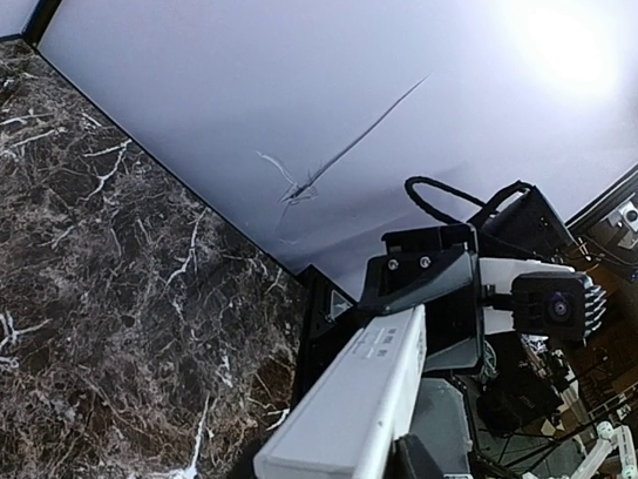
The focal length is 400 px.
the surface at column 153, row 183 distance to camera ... 23.0 inches
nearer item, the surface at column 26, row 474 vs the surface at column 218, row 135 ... the surface at column 26, row 474
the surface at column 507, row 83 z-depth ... 23.2 inches
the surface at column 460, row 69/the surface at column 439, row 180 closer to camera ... the surface at column 460, row 69
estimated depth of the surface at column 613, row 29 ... 20.0 inches
